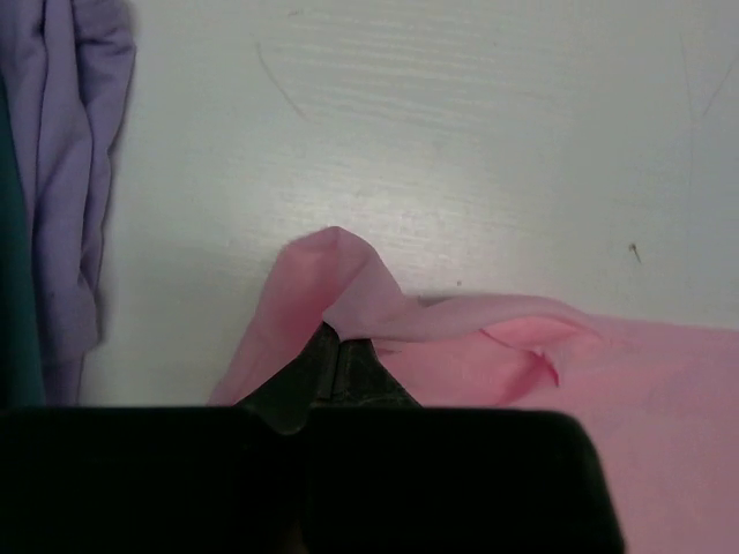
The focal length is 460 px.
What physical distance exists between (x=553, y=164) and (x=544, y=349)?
8.9cm

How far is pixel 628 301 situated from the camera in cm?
21.9

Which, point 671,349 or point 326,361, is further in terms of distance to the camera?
point 671,349

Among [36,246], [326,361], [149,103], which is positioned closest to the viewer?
[326,361]

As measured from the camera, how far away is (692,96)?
21.7 centimetres

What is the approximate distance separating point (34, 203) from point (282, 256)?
0.10 metres

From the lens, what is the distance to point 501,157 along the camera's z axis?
0.697 feet

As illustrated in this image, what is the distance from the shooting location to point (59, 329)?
174mm

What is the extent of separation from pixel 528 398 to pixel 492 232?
7.7 cm

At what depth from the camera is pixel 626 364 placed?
20.2 cm

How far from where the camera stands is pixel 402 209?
210 mm

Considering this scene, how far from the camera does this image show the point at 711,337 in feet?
0.72

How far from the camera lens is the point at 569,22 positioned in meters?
0.21

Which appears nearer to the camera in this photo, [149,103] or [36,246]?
[36,246]

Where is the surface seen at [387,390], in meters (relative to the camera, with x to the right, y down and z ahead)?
(0.005, 0.021, 0.088)

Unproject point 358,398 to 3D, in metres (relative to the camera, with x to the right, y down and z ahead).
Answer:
(0.000, 0.022, 0.085)

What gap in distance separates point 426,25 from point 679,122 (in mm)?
131
